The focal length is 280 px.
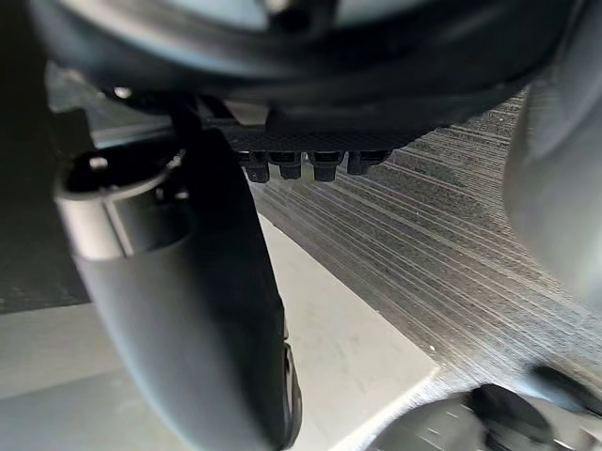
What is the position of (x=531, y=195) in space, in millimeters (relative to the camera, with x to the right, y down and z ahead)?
(118, -17, 147)

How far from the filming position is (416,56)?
46mm

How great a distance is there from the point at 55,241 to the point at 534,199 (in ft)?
0.770

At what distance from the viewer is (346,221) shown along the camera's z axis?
0.878 m

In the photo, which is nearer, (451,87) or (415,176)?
(451,87)

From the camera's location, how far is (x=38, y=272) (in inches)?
5.46

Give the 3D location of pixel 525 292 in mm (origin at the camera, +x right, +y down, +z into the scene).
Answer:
(433, 127, 553)

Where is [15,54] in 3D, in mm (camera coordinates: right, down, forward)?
(-105, -64, 101)

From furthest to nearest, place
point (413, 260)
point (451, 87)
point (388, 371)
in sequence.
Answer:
point (413, 260) → point (388, 371) → point (451, 87)

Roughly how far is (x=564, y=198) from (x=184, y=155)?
0.547ft

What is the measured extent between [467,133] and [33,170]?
2.417 ft

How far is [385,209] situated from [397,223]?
0.178ft

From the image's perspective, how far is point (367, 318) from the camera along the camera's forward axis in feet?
2.402

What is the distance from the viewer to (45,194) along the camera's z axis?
0.395 feet

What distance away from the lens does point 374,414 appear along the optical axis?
473 millimetres

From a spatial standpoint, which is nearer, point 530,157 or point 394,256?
point 530,157

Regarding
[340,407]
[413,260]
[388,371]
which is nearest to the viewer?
[340,407]

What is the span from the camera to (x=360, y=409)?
1.547ft

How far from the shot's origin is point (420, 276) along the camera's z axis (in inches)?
27.85

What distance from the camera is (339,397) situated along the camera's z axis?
18.83 inches

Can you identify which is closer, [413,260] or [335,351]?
[335,351]

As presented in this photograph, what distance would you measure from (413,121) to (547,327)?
2.199 feet

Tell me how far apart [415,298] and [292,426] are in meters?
0.715
